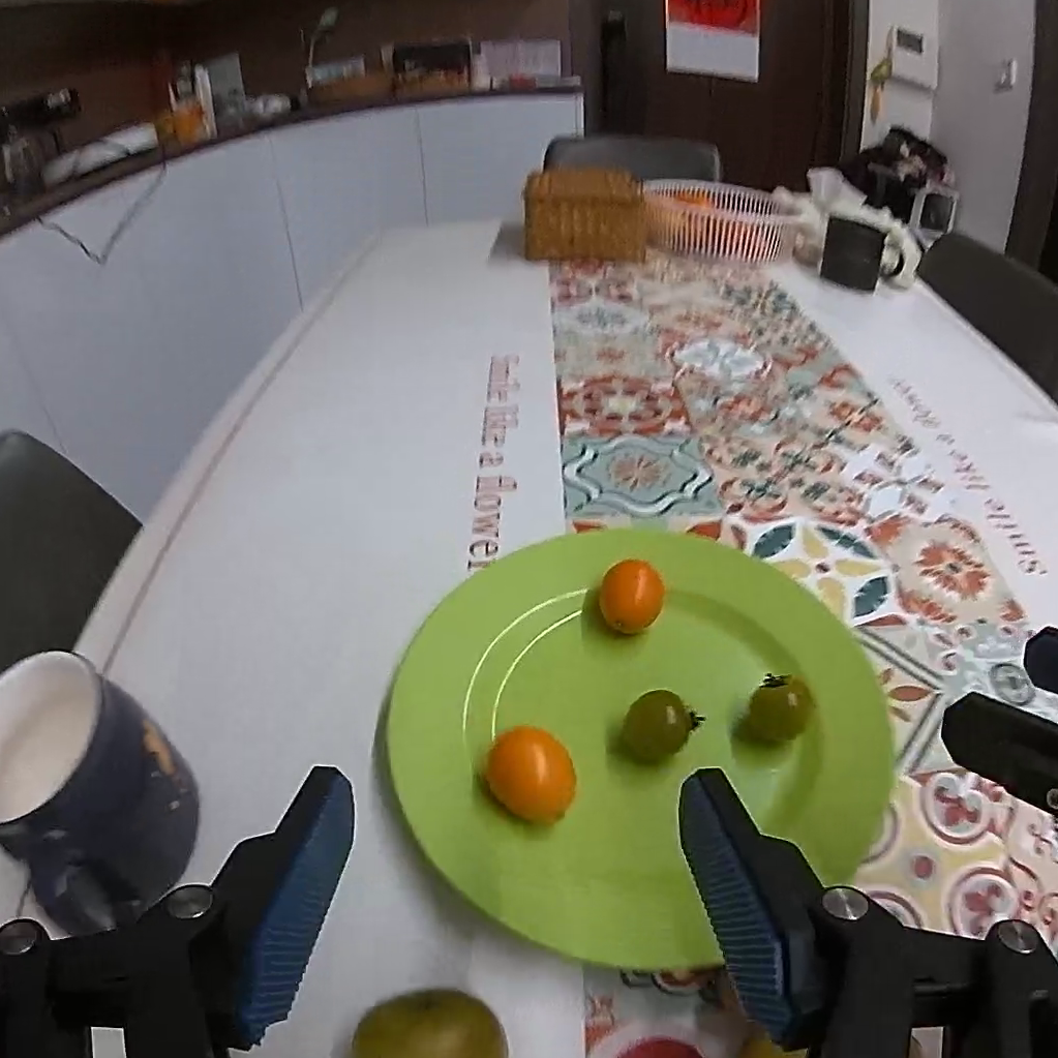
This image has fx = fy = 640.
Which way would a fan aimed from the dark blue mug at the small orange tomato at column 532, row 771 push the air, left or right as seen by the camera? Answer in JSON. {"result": "right"}
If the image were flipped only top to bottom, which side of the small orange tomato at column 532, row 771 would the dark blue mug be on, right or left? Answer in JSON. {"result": "left"}
